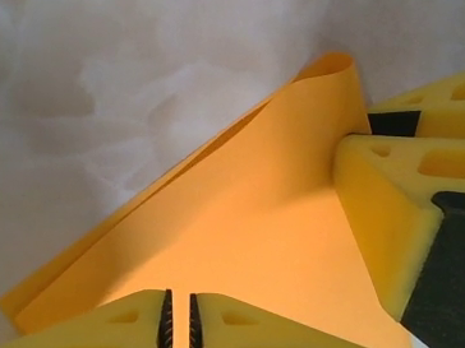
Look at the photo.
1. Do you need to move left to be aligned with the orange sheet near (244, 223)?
no
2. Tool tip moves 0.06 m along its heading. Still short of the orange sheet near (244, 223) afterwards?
no
